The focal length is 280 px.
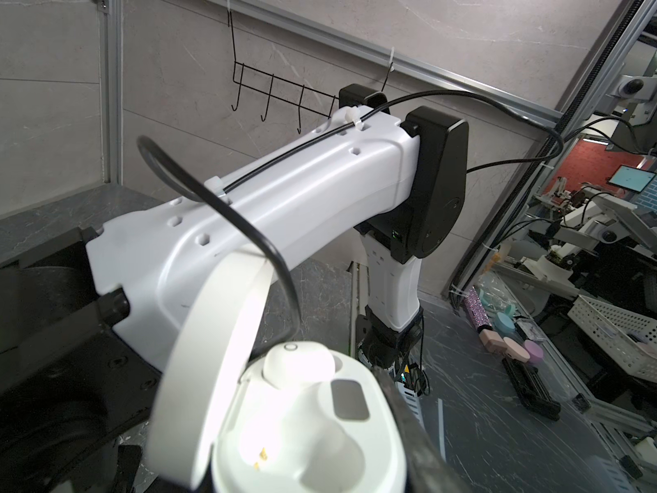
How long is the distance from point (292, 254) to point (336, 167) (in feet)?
0.17

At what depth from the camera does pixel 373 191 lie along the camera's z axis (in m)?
0.18

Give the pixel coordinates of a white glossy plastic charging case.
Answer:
(366,452)

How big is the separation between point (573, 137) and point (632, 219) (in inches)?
8.77

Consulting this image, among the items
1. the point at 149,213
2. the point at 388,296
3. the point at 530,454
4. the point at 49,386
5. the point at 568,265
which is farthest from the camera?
the point at 568,265

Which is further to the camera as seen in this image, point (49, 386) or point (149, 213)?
point (149, 213)

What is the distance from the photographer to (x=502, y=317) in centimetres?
79.8

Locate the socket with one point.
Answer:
(302, 443)

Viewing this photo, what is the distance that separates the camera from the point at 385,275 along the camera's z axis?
12.93 inches

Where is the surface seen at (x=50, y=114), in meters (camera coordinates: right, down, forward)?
(-0.599, -0.264, 0.541)

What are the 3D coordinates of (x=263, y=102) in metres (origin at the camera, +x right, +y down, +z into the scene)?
(-0.161, -0.330, 0.650)

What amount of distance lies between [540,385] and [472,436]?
0.768 feet

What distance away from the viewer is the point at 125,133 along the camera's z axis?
28.12 inches

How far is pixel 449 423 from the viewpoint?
487mm

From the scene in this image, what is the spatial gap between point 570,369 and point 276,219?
0.94m

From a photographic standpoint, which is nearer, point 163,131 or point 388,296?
point 388,296

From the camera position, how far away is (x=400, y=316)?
395 millimetres

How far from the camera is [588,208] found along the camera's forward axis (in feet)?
2.37

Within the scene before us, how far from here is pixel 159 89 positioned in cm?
65.8
